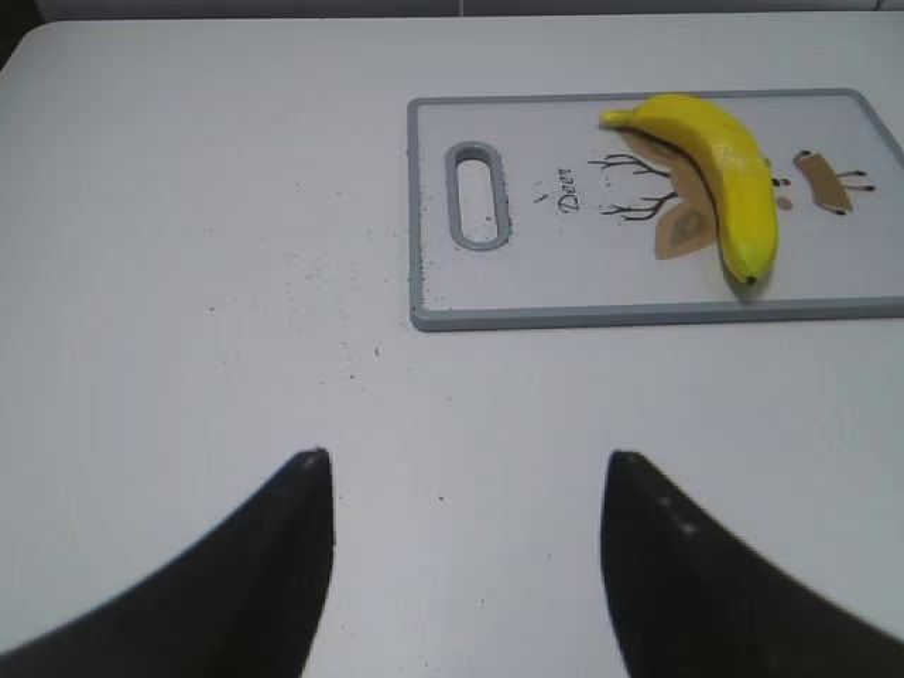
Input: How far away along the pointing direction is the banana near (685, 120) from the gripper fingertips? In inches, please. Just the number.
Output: 15.9
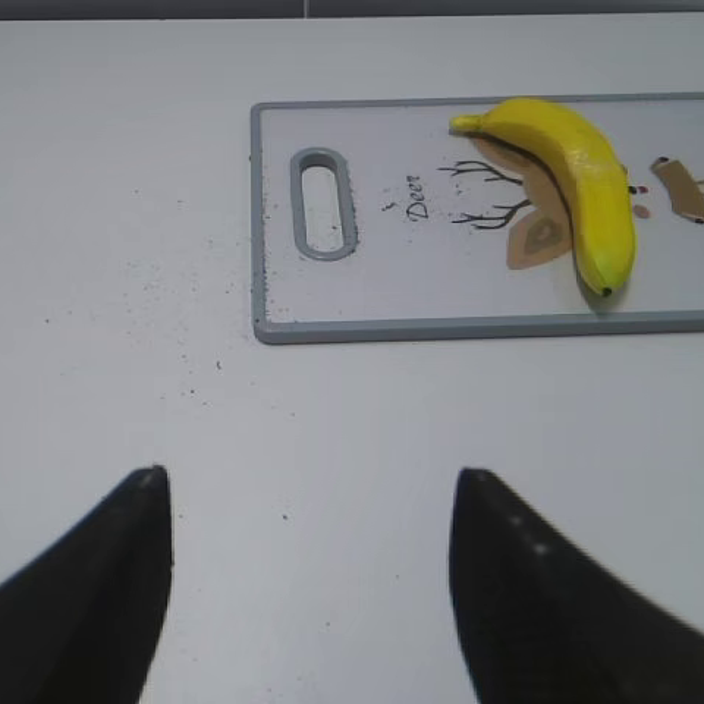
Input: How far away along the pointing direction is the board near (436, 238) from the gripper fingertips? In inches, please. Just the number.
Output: 13.9
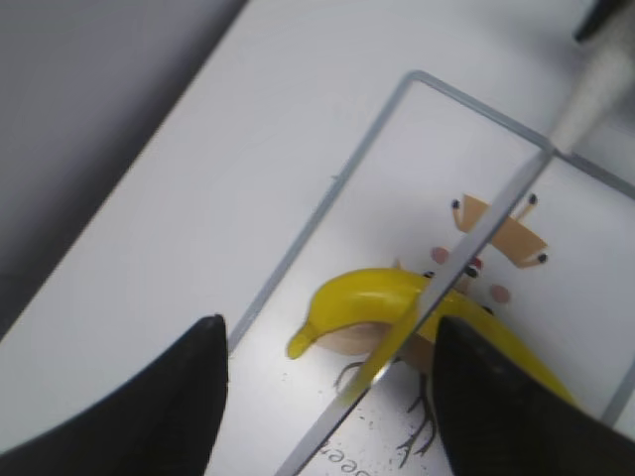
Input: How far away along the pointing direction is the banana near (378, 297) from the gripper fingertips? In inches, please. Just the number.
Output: 6.5
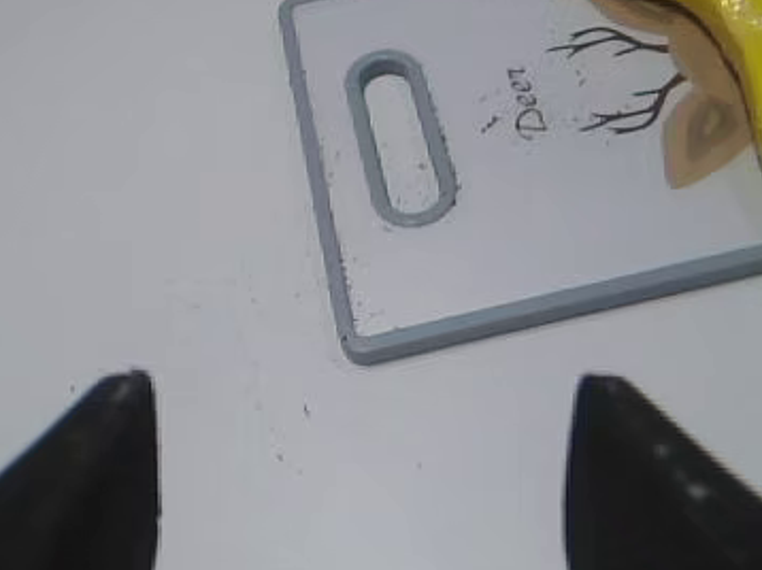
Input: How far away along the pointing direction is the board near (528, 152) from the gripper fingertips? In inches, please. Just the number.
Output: 14.4
